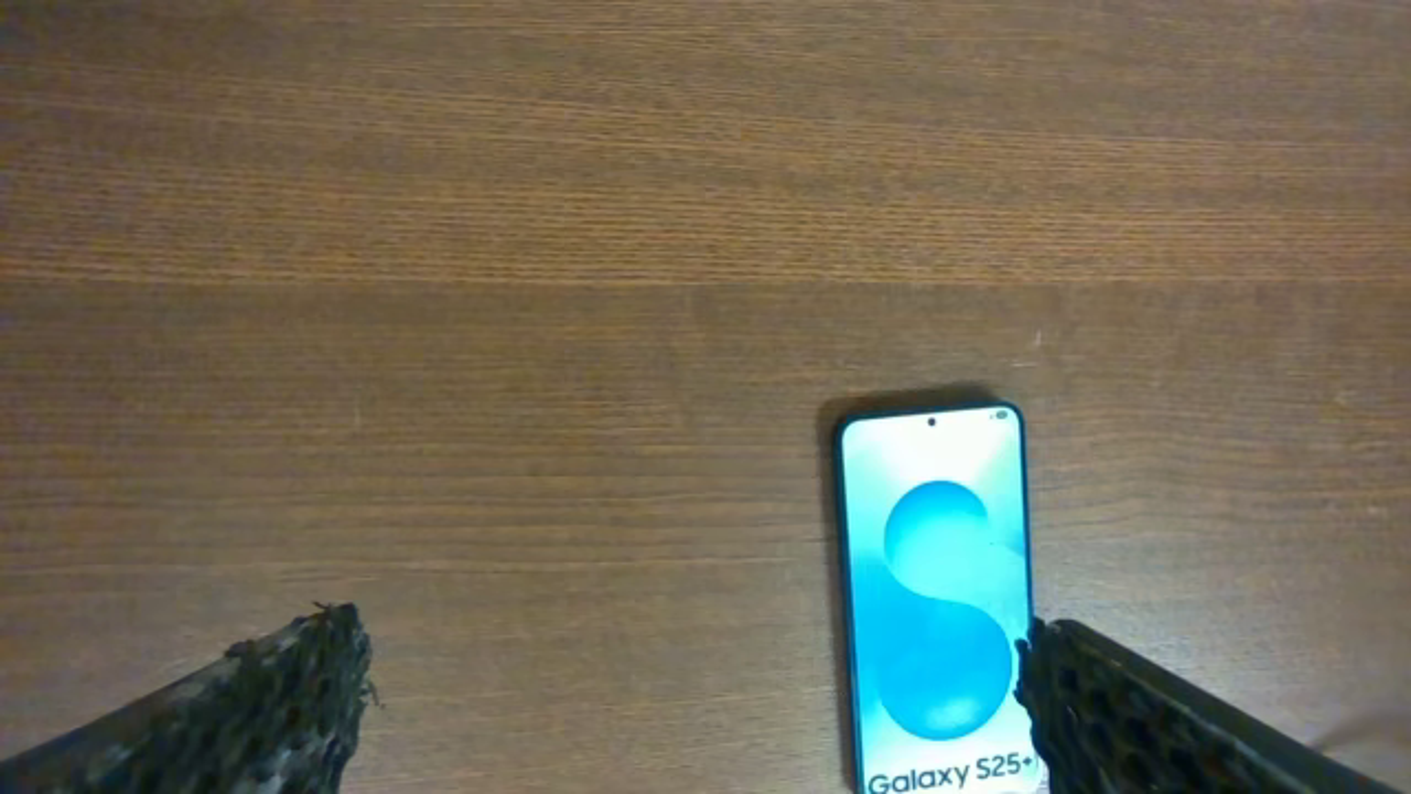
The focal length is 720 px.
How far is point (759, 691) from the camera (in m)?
0.278
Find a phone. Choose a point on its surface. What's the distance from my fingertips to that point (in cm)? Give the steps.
Where the fingertips would meet: at (699, 651), depth ≈ 9.5 cm
Phone: at (933, 510), depth ≈ 27.6 cm
Ahead = object depth - fingertip depth = 27.6 - 9.5 = 18.1 cm
Right of the fingertips ≈ 8.8 cm
Down from the fingertips ≈ 1.0 cm
Straight-line distance = √(ahead² + right² + down²) = √(18.1² + 8.8² + 1.0²) = 20.2 cm
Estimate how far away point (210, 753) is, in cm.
6.8
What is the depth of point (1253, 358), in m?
0.305
